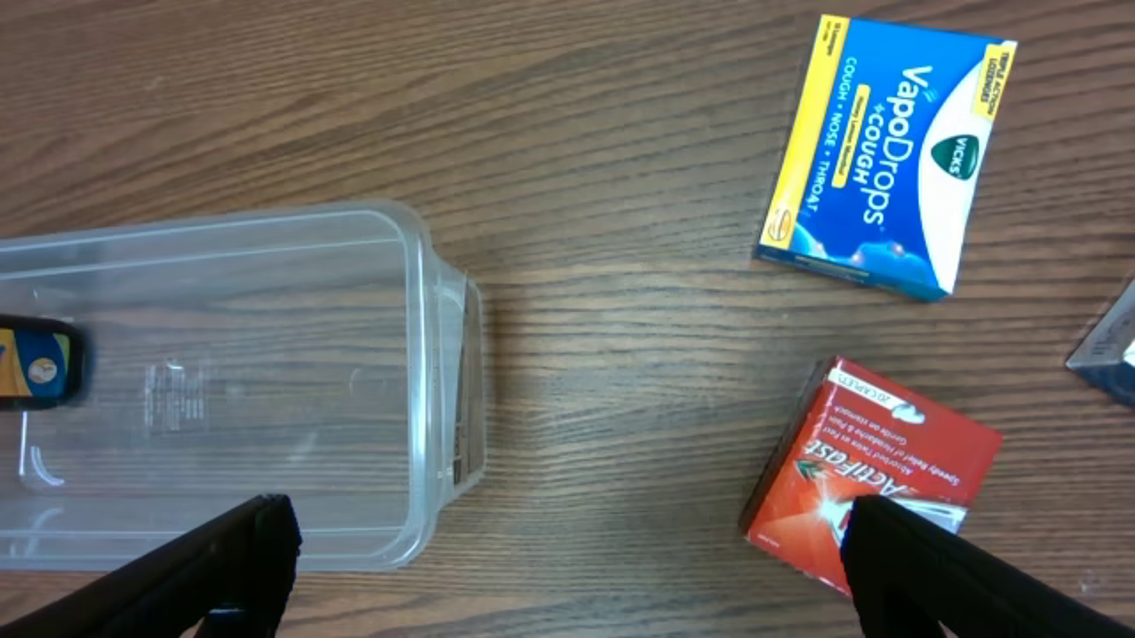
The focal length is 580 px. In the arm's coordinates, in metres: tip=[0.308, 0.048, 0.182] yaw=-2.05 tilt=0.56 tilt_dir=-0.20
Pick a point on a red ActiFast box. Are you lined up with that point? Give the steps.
Red ActiFast box: pixel (873, 442)
Where the gripper would land: (629, 428)
Error right in the image ~ 0.102 m
Error up in the image ~ 0.000 m
Image right, in the arm's axes = (cos(yaw), sin(yaw)) = (cos(-2.05), sin(-2.05)) = (-0.461, -0.887)
Image up, in the arm's axes = (-sin(yaw), cos(yaw)) = (0.887, -0.461)
Move = error right * image right + error up * image up = 0.102 * (-0.461, -0.887) + 0.000 * (0.887, -0.461) = (-0.047, -0.090) m
Target = tip + move = (0.308, 0.048) + (-0.047, -0.090) = (0.261, -0.042) m
Distance to move = sqrt((-0.047)**2 + (-0.090)**2) = 0.102 m
Lined up (within 0.02 m)? 0.102 >= 0.02, so no
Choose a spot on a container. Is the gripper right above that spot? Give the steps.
Container: pixel (277, 325)
Where the gripper would land: (629, 428)
Error right in the image ~ -0.201 m
Error up in the image ~ 0.052 m
Image right, in the arm's axes = (cos(yaw), sin(yaw)) = (cos(-2.05), sin(-2.05)) = (-0.461, -0.887)
Image up, in the arm's axes = (-sin(yaw), cos(yaw)) = (0.887, -0.461)
Move = error right * image right + error up * image up = -0.201 * (-0.461, -0.887) + 0.052 * (0.887, -0.461) = (0.139, 0.154) m
Target = tip + move = (0.308, 0.048) + (0.139, 0.154) = (0.447, 0.202) m
Distance to move = sqrt(0.139**2 + 0.154**2) = 0.207 m
Lined up (within 0.02 m)? 0.207 >= 0.02, so no
